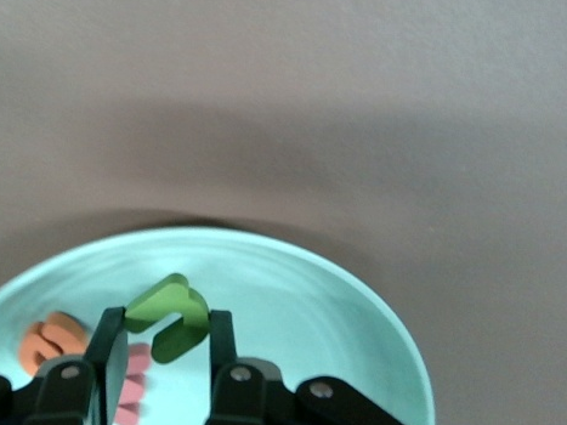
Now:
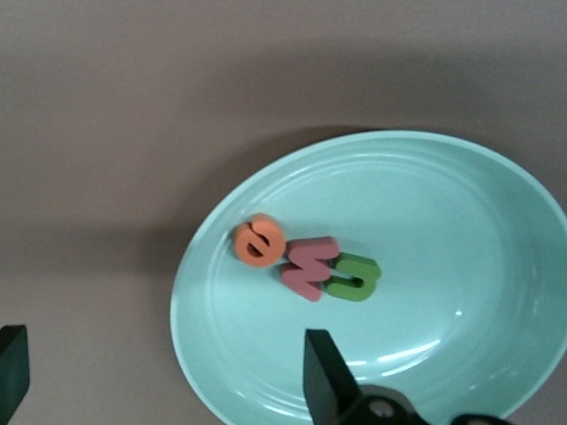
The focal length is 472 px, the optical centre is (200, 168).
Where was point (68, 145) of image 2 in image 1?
out of view
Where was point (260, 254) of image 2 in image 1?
hidden
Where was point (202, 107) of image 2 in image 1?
out of view
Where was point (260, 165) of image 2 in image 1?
[64, 250]
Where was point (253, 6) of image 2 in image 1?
[60, 49]
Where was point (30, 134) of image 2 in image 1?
out of view
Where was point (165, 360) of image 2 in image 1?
out of view
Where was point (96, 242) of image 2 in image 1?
out of view
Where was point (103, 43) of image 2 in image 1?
out of view
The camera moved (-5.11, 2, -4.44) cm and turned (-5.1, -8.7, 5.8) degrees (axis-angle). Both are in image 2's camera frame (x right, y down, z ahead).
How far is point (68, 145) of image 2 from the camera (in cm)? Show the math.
Match in image 1: out of view, so can't triangulate
Estimated depth ≈ 23.3 cm
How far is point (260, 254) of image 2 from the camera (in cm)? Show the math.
Match in image 1: hidden, so can't triangulate
Estimated depth ≈ 23.9 cm
